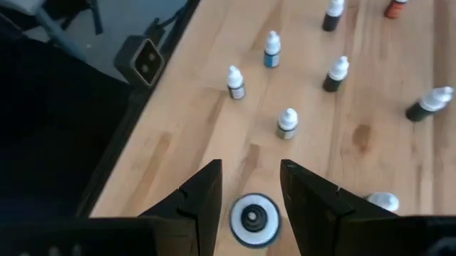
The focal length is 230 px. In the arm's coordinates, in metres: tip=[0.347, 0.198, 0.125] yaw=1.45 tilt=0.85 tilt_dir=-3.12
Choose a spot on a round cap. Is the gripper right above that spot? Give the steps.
Round cap: pixel (251, 218)
Where the gripper would land: (263, 208)
Offset right in the image ~ -0.012 m
Offset up in the image ~ -0.010 m
Image right, in the arm's axes = (cos(yaw), sin(yaw)) = (cos(1.45), sin(1.45)) = (0.121, 0.993)
Image up, in the arm's axes = (-sin(yaw), cos(yaw)) = (-0.993, 0.121)
Move = offset right * image right + offset up * image up = -0.012 * (0.121, 0.993) + (-0.010) * (-0.993, 0.121) = (0.008, -0.013) m
Goal = tip + move = (0.347, 0.198) + (0.008, -0.013) = (0.355, 0.185) m
Length of the move = sqrt(0.008**2 + (-0.013)**2) = 0.015 m
Lined up (within 0.02 m)? 0.015 < 0.02, so yes
